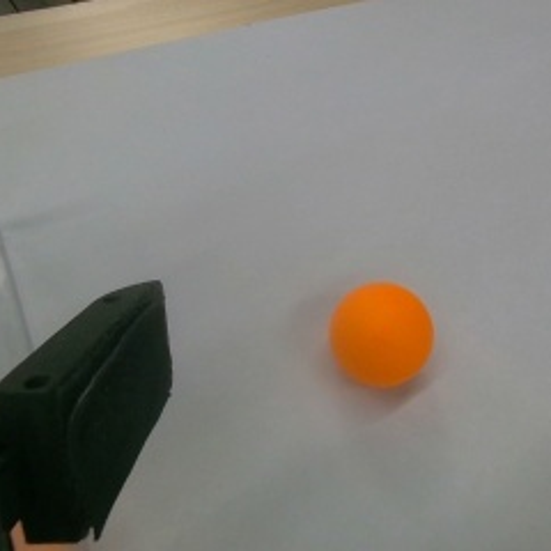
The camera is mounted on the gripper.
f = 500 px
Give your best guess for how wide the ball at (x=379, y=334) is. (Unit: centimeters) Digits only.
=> 3.9
